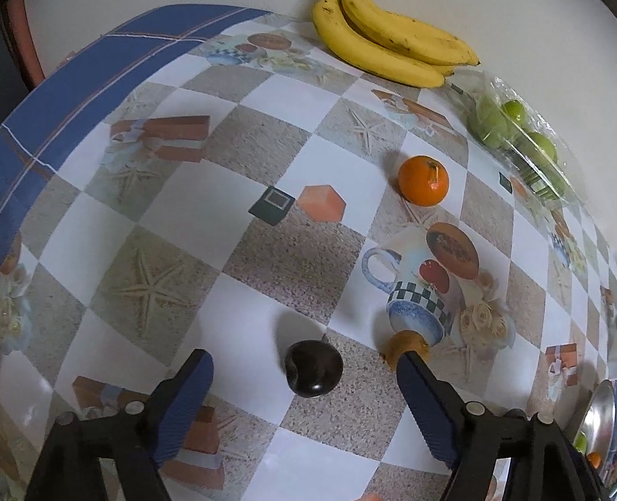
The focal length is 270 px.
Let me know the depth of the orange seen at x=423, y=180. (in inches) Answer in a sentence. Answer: Its depth is about 6.5 inches.
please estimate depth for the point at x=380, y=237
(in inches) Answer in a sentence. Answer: The camera is 6.8 inches from the point at x=380, y=237.
